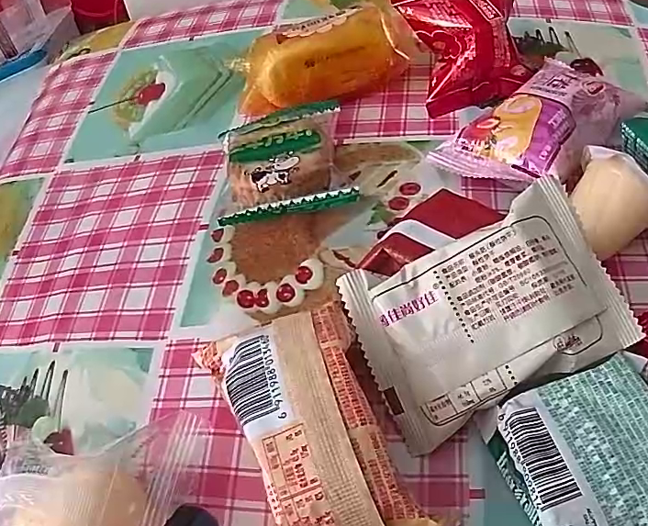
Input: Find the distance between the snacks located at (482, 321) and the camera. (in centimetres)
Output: 17.3 centimetres
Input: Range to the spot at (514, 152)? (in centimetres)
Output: 23.4 centimetres
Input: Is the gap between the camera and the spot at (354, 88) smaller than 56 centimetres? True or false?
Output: true
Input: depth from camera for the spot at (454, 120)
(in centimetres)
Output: 29.8 centimetres
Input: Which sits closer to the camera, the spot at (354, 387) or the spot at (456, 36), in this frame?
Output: the spot at (354, 387)
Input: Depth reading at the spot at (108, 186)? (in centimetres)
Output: 32.0 centimetres
